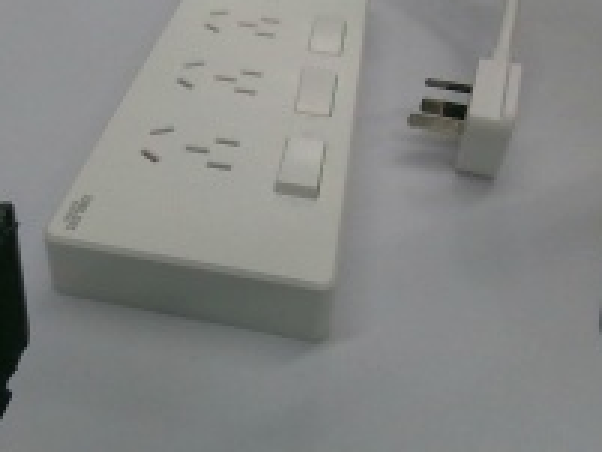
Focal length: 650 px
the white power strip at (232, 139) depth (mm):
222
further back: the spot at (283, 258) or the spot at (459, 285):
spot at (459, 285)
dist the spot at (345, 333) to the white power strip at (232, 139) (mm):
76
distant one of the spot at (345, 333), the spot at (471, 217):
spot at (471, 217)
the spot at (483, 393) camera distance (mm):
191
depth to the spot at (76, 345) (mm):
188
